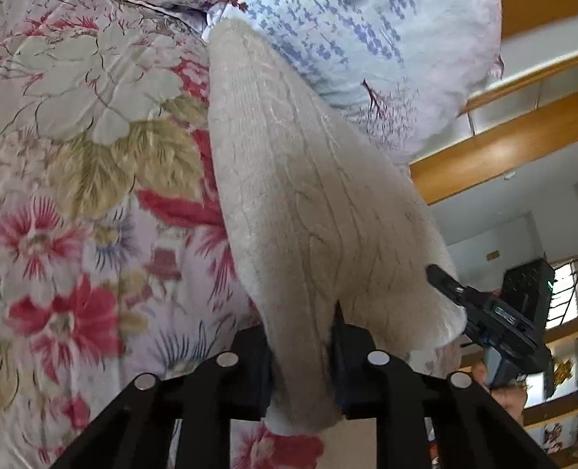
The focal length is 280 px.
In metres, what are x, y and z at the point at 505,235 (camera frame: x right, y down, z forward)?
(3.400, -0.009, 3.306)

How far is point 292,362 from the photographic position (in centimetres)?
9.1

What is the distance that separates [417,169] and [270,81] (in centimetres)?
163.4

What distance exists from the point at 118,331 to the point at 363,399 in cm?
8.3

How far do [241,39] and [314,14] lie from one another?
83 mm

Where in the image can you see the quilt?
(59, 174)

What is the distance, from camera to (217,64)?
0.142 meters

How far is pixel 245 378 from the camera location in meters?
0.073

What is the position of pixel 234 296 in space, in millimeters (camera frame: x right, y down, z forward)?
(-25, 29, 123)

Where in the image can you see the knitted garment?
[305,199]

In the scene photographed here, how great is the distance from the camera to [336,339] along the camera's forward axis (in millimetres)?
94

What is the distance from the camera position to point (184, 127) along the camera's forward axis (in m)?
0.132

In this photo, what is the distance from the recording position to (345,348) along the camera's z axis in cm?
8.6

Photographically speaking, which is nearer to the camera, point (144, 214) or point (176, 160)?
point (144, 214)

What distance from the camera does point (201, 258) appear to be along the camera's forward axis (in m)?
0.116

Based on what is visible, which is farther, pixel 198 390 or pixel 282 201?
pixel 282 201

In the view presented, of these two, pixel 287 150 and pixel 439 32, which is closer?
pixel 287 150

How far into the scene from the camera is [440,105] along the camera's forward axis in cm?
31.0

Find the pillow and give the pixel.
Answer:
(372, 29)

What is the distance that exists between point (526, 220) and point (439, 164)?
3.193 metres
